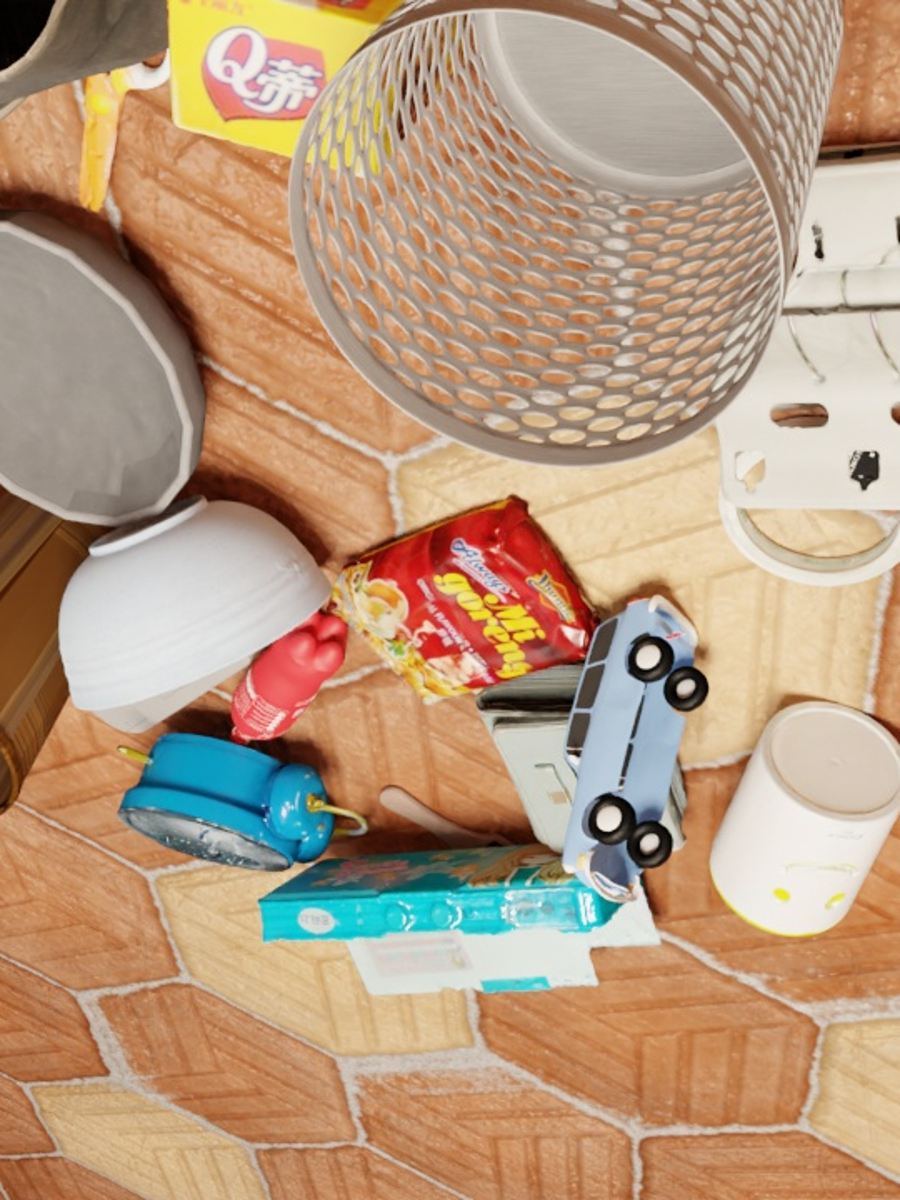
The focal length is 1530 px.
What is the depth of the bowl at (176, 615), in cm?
81.6
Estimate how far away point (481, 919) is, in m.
0.94
